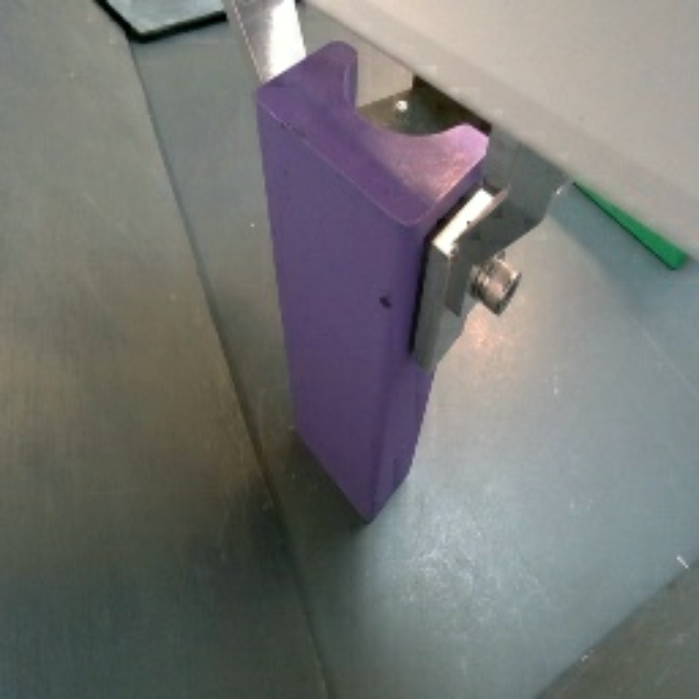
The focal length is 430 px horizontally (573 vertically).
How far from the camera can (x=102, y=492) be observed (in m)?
0.154

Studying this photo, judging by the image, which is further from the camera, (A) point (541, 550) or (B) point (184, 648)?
(A) point (541, 550)

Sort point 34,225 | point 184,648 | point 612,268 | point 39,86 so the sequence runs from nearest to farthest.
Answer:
point 184,648
point 34,225
point 39,86
point 612,268

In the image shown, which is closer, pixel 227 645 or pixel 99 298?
pixel 227 645

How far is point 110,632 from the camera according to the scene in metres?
0.132

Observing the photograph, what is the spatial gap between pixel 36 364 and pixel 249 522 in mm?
99

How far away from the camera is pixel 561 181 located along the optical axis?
0.284 ft

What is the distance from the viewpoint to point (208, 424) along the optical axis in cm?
20.9

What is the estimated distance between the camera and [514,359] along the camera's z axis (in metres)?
0.262

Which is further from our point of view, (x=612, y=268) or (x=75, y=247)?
(x=612, y=268)

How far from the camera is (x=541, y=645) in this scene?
19.3 centimetres

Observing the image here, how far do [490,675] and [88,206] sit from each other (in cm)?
27.1

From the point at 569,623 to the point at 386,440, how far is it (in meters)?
0.116

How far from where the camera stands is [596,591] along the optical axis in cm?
20.4

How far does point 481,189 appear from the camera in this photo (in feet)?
0.356

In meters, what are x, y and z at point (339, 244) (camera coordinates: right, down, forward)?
(0.000, -0.022, 0.120)

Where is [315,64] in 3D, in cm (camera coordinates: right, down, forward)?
(-0.8, -6.4, 12.7)

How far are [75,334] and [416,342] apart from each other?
0.147 m

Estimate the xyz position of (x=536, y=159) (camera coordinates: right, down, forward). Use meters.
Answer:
(0.040, -0.029, 0.087)

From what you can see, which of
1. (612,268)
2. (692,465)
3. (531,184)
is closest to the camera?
(531,184)

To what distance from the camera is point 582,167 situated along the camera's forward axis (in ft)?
0.220

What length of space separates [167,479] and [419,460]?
128 mm

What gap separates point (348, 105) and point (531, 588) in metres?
0.185
